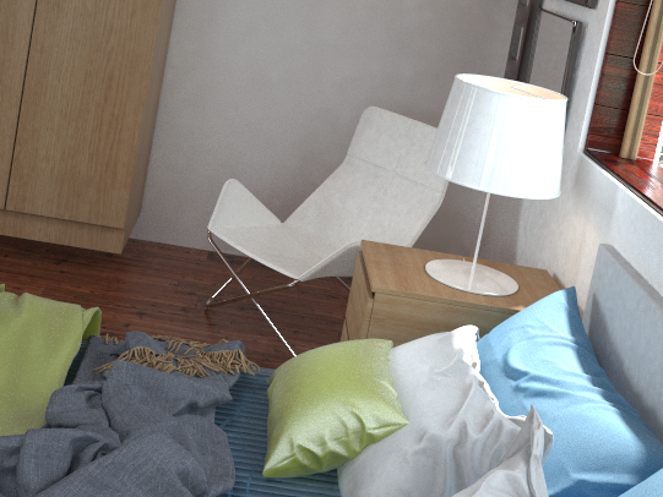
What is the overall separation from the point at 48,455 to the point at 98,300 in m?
2.01

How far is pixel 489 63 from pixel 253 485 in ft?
8.55

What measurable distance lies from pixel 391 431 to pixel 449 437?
15 cm

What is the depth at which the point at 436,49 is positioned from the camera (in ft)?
14.6

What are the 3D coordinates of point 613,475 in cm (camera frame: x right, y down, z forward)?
(56, 44, 222)

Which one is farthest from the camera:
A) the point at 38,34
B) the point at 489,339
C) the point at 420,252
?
the point at 38,34

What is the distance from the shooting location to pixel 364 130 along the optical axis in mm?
4164

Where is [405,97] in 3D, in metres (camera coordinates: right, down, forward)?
(0.31, -0.64, 4.51)

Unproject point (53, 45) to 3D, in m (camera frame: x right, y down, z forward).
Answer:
(-1.00, -0.72, 3.79)

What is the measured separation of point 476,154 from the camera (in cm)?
297

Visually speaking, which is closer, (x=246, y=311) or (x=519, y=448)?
(x=519, y=448)

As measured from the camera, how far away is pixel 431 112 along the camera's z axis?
453cm

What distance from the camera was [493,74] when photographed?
14.7 feet

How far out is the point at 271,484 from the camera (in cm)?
237

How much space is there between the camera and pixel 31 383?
96.1 inches

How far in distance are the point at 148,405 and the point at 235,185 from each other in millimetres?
1750

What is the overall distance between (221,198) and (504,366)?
1.58 metres

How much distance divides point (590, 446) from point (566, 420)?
0.10 meters

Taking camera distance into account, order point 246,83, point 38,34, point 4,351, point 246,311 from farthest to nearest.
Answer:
point 246,83 → point 246,311 → point 38,34 → point 4,351

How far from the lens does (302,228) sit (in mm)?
4143

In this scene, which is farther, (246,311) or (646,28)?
(246,311)

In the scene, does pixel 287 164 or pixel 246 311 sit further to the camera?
pixel 287 164

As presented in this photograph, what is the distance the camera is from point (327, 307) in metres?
4.29
